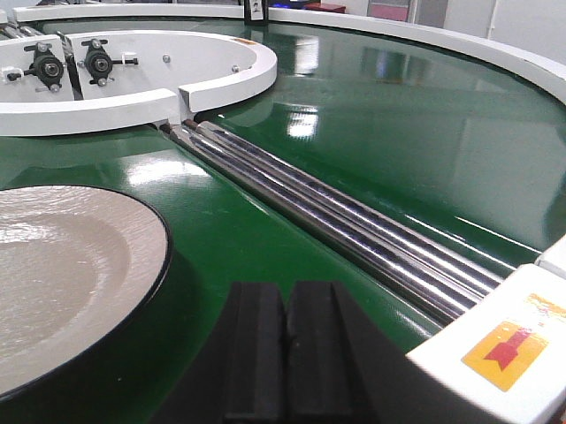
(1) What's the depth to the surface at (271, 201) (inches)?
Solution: roughly 18.0 in
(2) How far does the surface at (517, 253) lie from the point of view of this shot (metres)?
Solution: roughly 0.390 m
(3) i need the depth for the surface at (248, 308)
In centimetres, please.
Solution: roughly 9.8 cm
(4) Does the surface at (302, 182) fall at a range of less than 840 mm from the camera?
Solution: yes
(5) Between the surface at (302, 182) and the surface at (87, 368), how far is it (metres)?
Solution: roughly 0.290 m
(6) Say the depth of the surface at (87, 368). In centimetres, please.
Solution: roughly 26.6 cm
